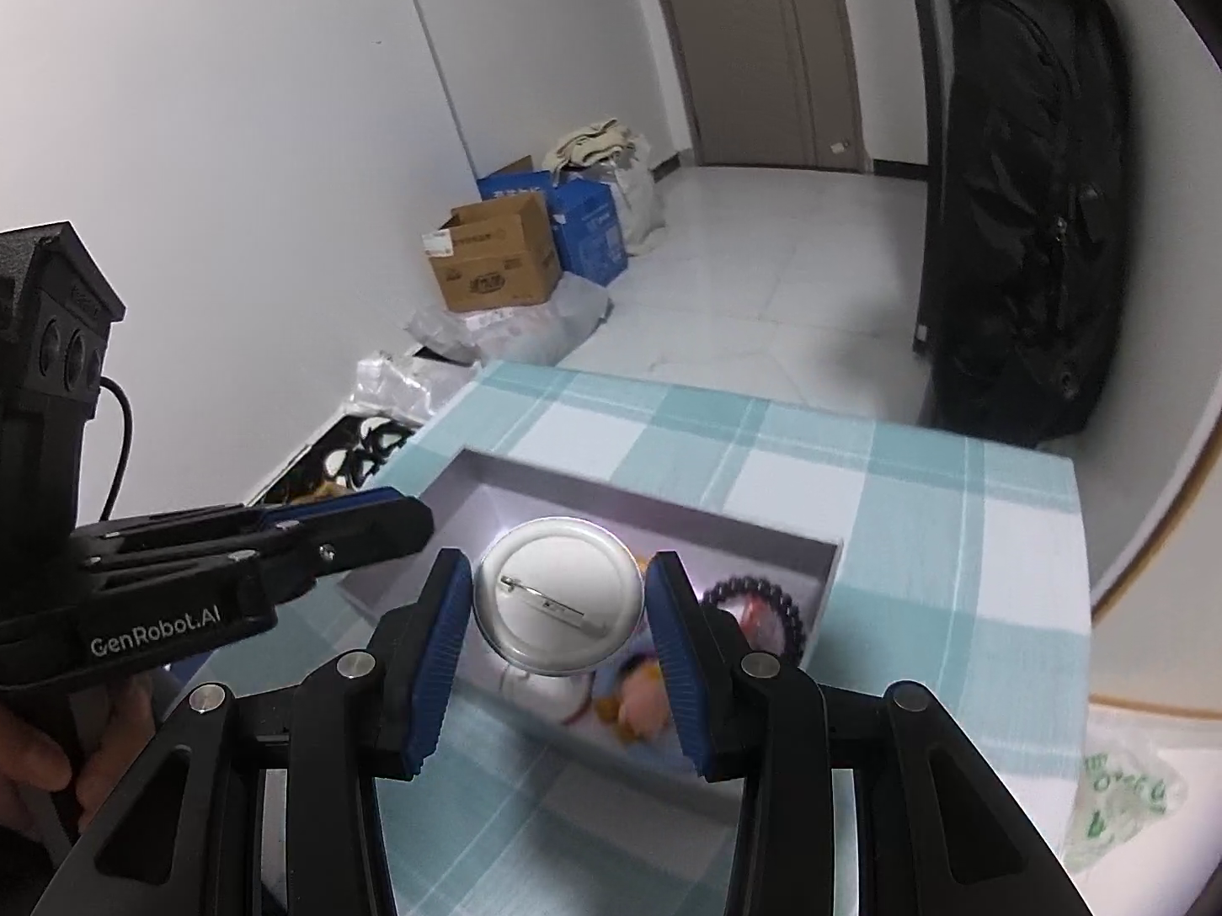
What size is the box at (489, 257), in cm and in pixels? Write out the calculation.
True size ≈ 29.2 cm
Opposite edges: (433, 272), (553, 241)
Apparent size = √((553 − 433)² + (272 − 241)²) = 124 px
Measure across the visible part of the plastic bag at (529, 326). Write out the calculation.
True size ≈ 43.8 cm
Opposite edges: (432, 350), (607, 307)
Apparent size = √((607 − 432)² + (350 − 307)²) = 180 px
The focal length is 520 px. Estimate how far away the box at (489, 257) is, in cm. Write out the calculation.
Distance = focal length × true size / apparent size = 520 × 29.2 / 124 = 122.5 cm
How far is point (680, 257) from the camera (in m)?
1.490
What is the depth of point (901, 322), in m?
1.006
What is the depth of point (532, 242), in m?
1.115
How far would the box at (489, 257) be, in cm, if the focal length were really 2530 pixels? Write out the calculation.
Distance = focal length × true size / apparent size = 2530 × 29.2 / 124 = 595.8 cm
